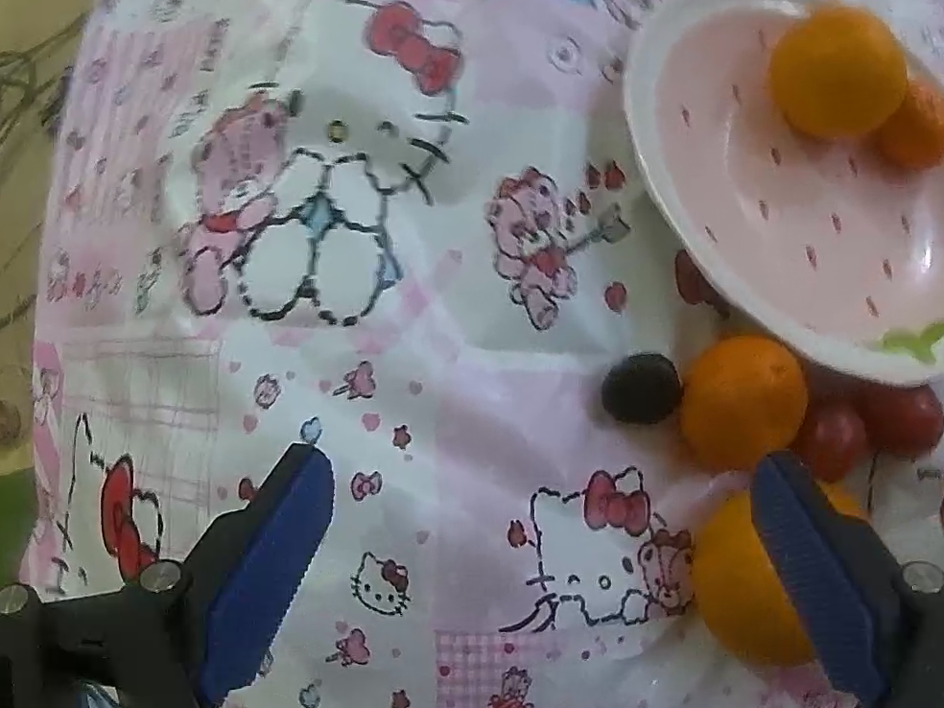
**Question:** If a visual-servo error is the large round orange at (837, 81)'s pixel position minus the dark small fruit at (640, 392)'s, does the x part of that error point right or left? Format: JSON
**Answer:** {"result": "right"}

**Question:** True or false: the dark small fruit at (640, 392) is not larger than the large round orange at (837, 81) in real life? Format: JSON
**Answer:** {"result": "true"}

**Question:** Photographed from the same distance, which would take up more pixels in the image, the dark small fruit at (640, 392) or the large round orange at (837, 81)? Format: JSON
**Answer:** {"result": "the large round orange"}

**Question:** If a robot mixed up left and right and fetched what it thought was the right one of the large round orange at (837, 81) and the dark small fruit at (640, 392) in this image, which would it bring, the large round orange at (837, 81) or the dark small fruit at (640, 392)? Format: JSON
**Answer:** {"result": "the dark small fruit"}

